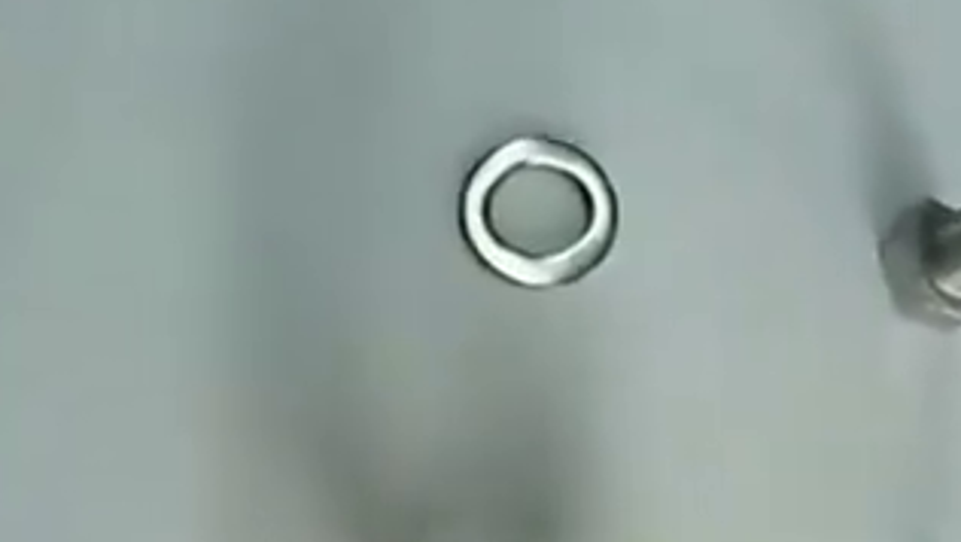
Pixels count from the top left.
Determine the physical width of the small washer at (527, 153). -> 33mm
